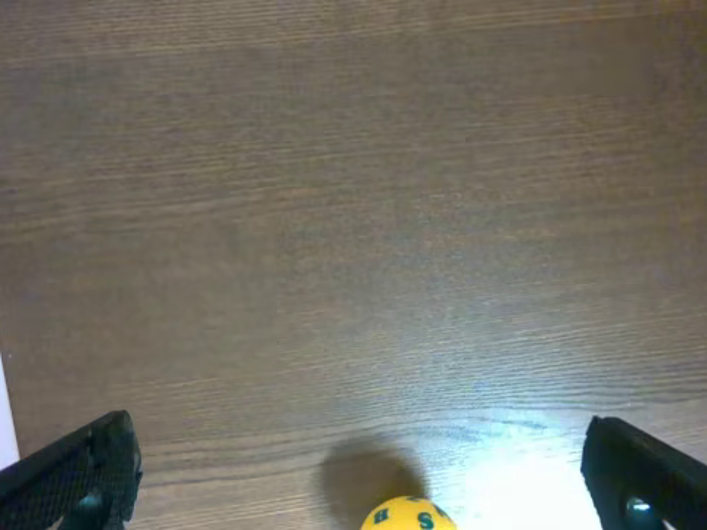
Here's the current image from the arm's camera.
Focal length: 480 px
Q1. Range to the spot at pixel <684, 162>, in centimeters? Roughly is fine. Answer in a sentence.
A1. Looking through the camera, the spot at pixel <684, 162> is about 33 cm away.

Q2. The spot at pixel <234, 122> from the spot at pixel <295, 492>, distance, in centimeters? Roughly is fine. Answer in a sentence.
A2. distance from the spot at pixel <234, 122> to the spot at pixel <295, 492> is roughly 24 cm

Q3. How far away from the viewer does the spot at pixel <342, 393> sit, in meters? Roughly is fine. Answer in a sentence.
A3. The spot at pixel <342, 393> appears at a camera distance of 0.31 m.

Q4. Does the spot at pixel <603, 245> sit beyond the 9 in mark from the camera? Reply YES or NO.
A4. YES.

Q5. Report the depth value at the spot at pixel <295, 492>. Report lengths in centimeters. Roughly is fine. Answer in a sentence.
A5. The depth of the spot at pixel <295, 492> is 32 cm.

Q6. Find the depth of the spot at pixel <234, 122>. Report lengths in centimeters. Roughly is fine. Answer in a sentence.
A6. The spot at pixel <234, 122> appears at a camera distance of 30 cm.

